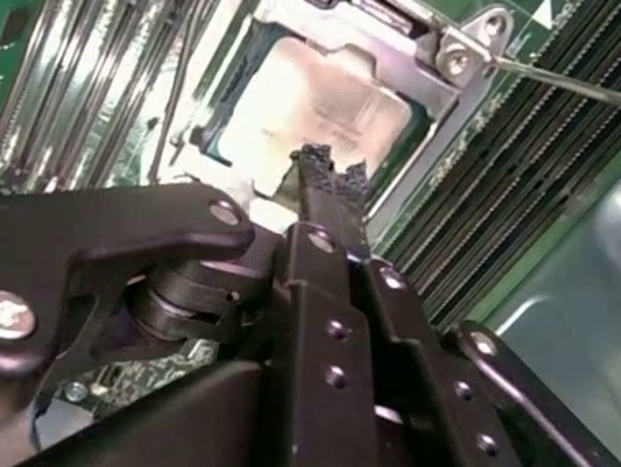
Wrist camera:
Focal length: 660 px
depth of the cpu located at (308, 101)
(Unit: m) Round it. The depth is 0.18 meters.
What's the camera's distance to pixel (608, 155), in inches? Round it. 8 inches or so.
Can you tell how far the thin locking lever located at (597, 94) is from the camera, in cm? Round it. 18 centimeters.
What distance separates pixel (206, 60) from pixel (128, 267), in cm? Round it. It's about 9 centimeters.
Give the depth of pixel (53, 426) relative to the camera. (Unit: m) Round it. Its depth is about 0.26 meters.
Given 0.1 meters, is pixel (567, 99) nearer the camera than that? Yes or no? no
